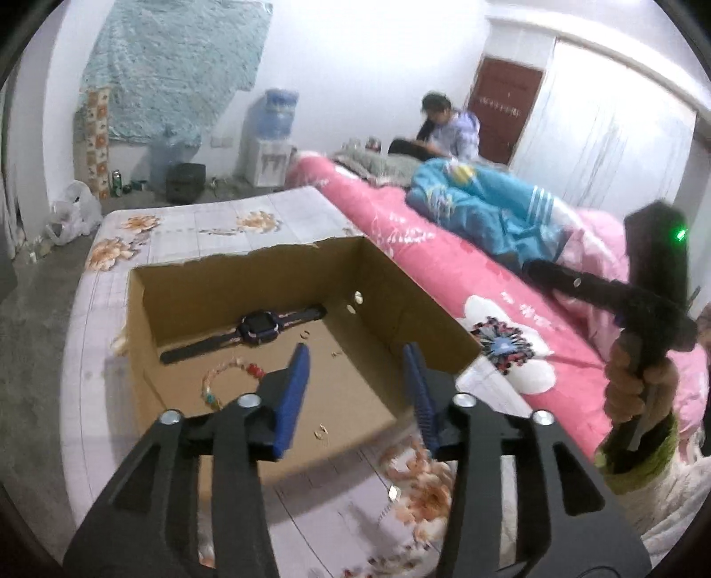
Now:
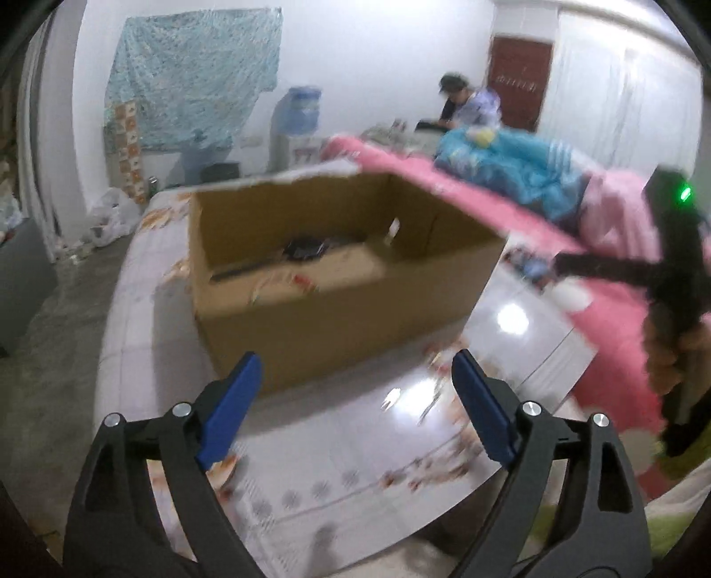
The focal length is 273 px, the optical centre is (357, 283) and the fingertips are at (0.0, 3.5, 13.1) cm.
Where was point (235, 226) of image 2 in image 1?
[183, 303]
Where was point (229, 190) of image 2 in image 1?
[175, 264]
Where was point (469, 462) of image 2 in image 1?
[418, 557]
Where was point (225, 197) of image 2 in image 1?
[170, 271]
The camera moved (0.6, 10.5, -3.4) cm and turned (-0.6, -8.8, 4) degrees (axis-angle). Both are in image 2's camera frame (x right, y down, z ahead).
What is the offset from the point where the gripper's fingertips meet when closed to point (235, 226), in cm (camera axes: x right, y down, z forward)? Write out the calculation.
Match in image 1: (183, 303)
Lens distortion: too large to triangulate
Depth by eye ≈ 32.1 cm
Right of the camera ≈ -15.7 cm
Down from the camera ≈ -7.2 cm
Offset = (right, down, depth) - fingertips = (-15.7, -7.2, 32.1) - (0.0, 3.5, 13.1) = (-15.7, -10.7, 19.0) cm
Between the fingers? no
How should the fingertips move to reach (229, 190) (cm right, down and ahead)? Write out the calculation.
Match in image 1: (175, 264)
Lens distortion: too large to triangulate
Depth by eye ≈ 29.0 cm
Right of the camera ≈ -15.4 cm
Down from the camera ≈ -11.2 cm
Offset = (right, down, depth) - fingertips = (-15.4, -11.2, 29.0) - (0.0, 3.5, 13.1) = (-15.4, -14.7, 15.9) cm
Between the fingers? no
